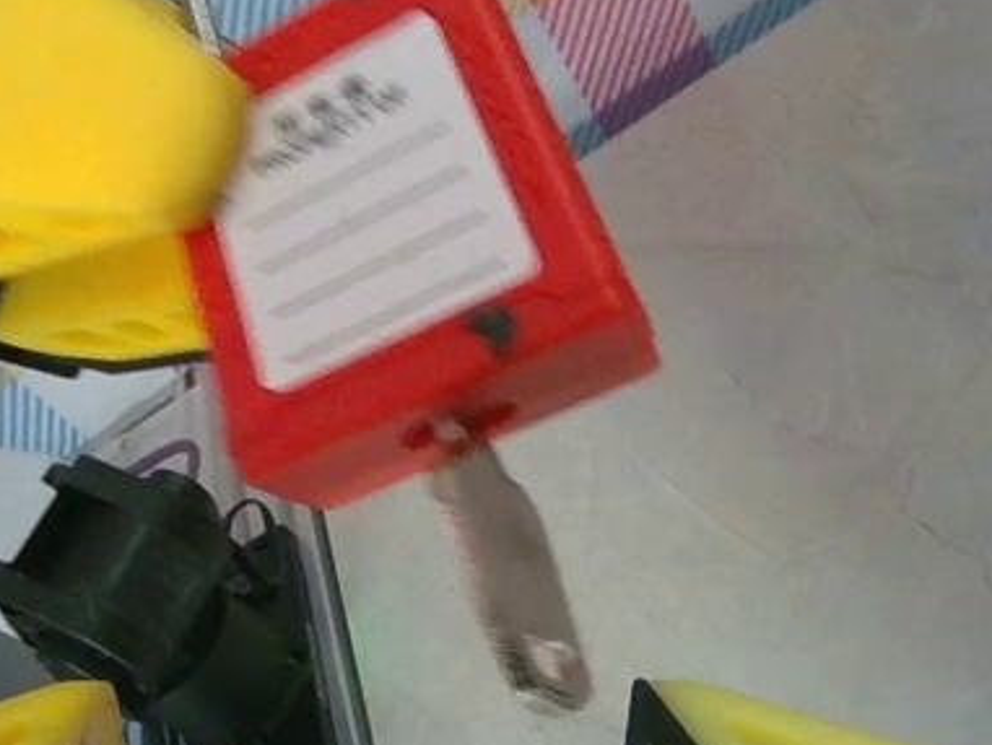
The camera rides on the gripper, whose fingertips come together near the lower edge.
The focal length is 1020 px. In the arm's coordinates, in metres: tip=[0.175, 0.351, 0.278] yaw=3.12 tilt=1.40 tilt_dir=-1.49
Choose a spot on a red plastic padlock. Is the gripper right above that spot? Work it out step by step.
Red plastic padlock: at (409, 271)
Spot straight below the gripper: below the image
Offset right in the image ≈ 0.021 m
Offset up in the image ≈ 0.024 m
Image right, in the arm's axes = (cos(yaw), sin(yaw)) = (cos(3.12), sin(3.12)) = (-1.000, 0.022)
Image up, in the arm's axes = (-sin(yaw), cos(yaw)) = (-0.022, -1.000)
Move = offset right × image right + offset up × image up = 0.021 × (-1.000, 0.022) + 0.024 × (-0.022, -1.000) = (-0.022, -0.024) m
Target = tip + move = (0.175, 0.351) + (-0.022, -0.024) = (0.153, 0.327) m
Length of the move = √((-0.022)² + (-0.024)²) = 0.033 m
Lined up (within 0.02 m)? 0.033 ≥ 0.02, so no
